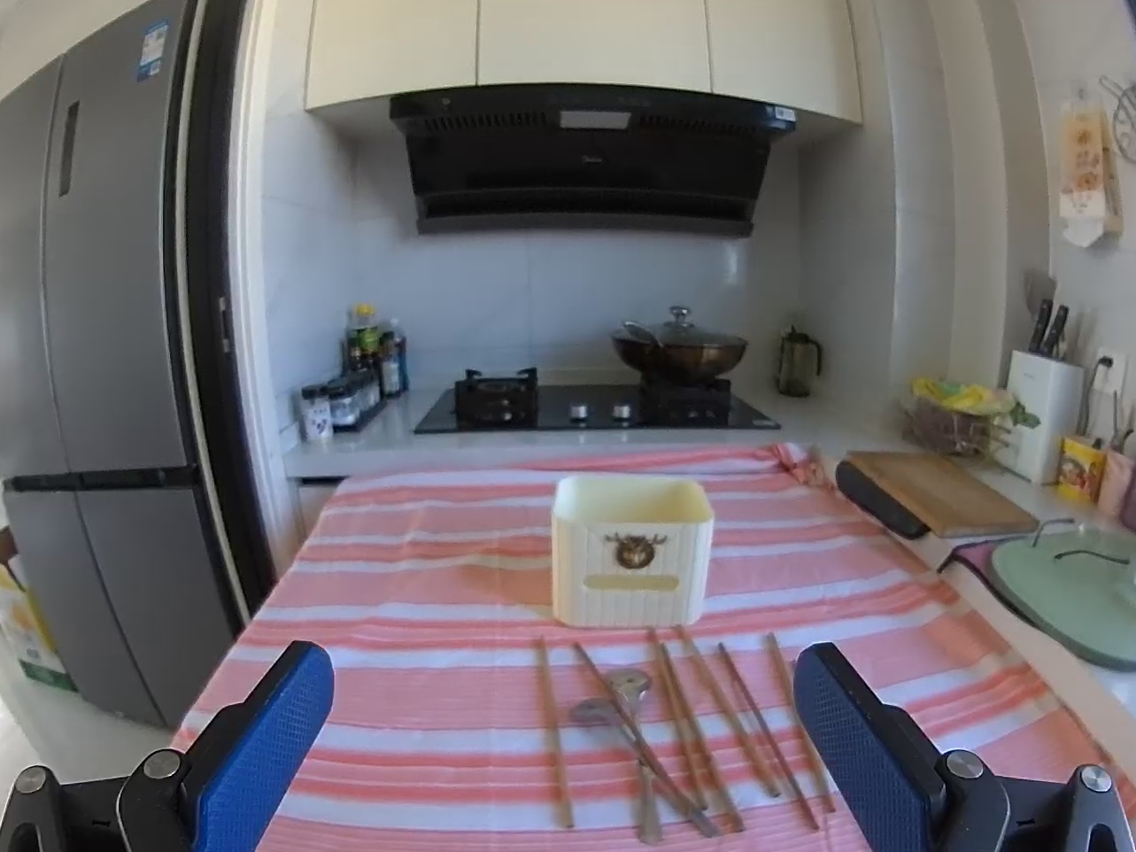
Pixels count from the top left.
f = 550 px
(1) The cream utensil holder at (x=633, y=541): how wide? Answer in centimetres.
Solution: 15.7
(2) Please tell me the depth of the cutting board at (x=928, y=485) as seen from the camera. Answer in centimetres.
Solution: 71.4
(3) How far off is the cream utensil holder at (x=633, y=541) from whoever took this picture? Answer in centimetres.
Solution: 51.8
